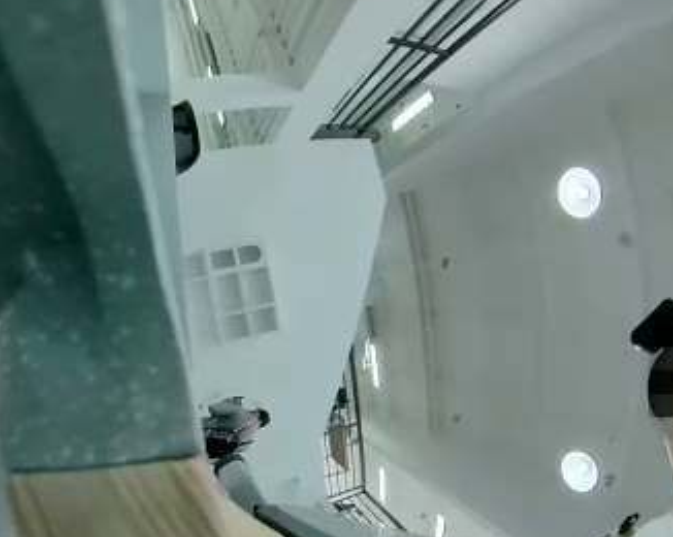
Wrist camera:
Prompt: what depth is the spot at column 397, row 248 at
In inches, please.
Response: About 253.5 inches.

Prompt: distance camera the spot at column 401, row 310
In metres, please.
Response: About 6.427 metres from the camera.

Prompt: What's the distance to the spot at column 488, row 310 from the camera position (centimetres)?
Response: Approximately 483.0 centimetres.

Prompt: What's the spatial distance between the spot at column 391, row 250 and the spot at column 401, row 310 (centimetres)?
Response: Approximately 118.0 centimetres.

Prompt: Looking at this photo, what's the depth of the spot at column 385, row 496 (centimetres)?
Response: The camera is 599.7 centimetres from the spot at column 385, row 496.

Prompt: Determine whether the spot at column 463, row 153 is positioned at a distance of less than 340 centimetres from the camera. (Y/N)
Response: N

